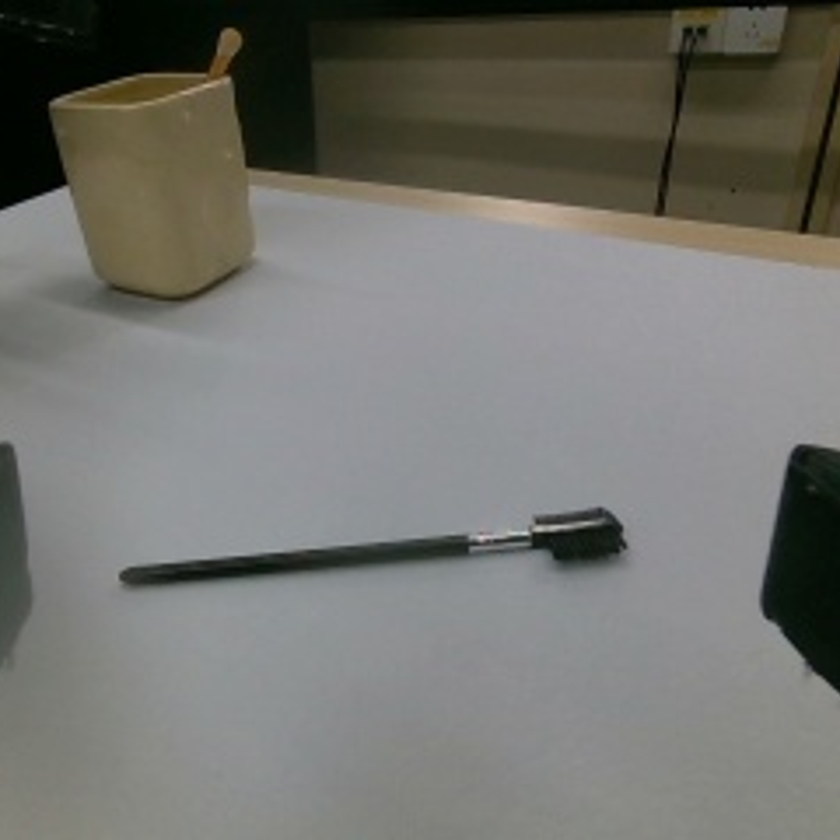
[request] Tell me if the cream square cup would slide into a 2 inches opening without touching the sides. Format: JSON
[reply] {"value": false}
